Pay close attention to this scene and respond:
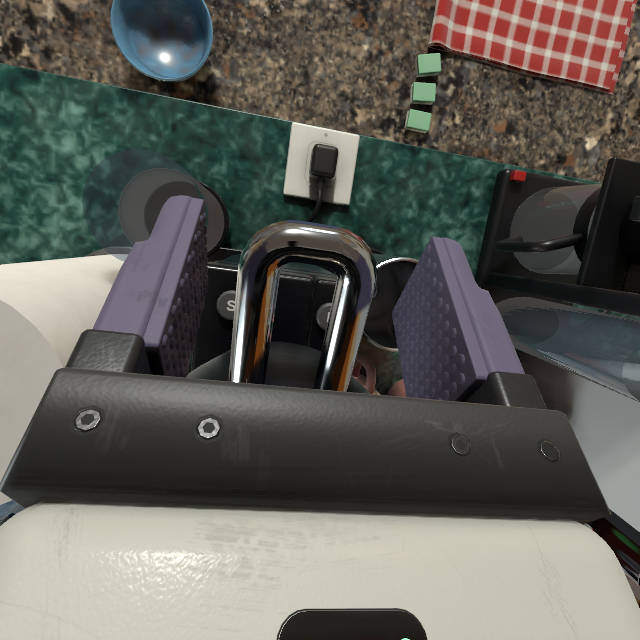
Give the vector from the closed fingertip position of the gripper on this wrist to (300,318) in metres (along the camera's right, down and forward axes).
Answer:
(-0.011, 0.018, 0.143)

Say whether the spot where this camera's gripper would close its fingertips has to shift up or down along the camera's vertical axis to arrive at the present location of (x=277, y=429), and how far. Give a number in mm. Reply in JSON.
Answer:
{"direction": "down", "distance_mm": 37}

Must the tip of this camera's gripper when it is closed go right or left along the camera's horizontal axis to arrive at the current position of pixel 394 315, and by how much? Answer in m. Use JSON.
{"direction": "right", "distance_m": 0.031}

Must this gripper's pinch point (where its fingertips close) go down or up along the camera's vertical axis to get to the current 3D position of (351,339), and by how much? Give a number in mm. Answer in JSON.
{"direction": "down", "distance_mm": 26}

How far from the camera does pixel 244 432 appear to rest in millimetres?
62

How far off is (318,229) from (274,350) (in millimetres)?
85

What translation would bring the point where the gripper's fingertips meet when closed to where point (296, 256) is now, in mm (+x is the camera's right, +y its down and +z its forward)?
(-5, -3, 1)

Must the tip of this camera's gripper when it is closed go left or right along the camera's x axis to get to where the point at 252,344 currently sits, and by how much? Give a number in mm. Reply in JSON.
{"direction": "left", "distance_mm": 23}

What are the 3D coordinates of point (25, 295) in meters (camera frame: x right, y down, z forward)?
(-0.162, -0.013, 0.212)

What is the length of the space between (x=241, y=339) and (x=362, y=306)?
0.153ft

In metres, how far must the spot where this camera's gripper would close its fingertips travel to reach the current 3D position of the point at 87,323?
0.186

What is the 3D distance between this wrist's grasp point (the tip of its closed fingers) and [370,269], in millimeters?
21

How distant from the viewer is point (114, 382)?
0.063 metres

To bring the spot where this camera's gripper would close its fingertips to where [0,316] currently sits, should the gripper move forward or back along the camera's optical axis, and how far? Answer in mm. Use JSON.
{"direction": "forward", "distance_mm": 65}

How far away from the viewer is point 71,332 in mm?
223

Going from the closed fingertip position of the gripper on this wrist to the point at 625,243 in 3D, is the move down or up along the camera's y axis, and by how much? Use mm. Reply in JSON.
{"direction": "up", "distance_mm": 52}

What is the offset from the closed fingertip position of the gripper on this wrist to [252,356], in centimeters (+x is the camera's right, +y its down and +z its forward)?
(-2.3, 3.3, 1.7)

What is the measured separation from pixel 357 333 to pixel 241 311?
0.044 m

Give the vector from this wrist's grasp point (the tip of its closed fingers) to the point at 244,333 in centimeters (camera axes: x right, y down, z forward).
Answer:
(-2.5, 2.4, 1.3)

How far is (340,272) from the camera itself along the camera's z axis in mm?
137
